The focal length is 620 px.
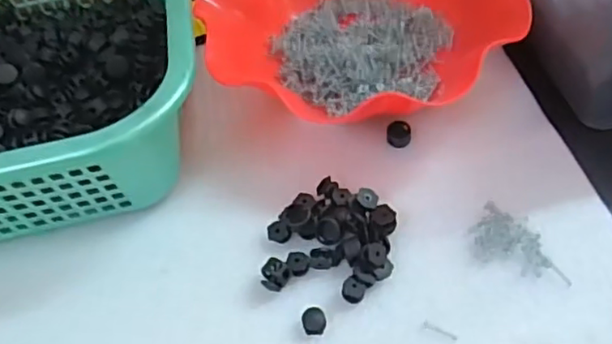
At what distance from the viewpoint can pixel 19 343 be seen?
0.37m

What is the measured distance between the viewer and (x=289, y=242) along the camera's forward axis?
1.275ft

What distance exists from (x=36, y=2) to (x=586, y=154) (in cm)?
47.1

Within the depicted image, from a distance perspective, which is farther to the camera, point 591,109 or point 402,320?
point 591,109

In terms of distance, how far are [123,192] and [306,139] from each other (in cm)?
12.8

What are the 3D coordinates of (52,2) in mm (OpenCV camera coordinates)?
(-226, -152, 557)

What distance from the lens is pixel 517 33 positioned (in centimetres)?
39.8

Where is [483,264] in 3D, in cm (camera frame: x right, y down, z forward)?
(10.3, 5.3, 35.8)

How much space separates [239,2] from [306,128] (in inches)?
4.58

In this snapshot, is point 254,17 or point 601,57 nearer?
point 601,57

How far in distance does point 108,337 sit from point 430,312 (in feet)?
0.60

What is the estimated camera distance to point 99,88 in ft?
1.54

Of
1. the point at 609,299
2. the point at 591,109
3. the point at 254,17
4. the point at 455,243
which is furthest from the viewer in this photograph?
the point at 254,17

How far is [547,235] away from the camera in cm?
36.1

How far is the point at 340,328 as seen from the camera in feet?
1.16

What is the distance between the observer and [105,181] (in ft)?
1.23

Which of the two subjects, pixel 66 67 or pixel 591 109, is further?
pixel 66 67

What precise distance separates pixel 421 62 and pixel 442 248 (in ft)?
0.51

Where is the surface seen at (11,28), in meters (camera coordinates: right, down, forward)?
(-0.255, -0.125, 0.545)

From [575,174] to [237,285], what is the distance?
0.22 m

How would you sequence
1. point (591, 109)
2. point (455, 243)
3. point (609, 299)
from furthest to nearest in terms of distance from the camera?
1. point (591, 109)
2. point (455, 243)
3. point (609, 299)

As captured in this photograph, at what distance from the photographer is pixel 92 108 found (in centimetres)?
44.3

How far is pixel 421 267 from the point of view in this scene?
0.37 m
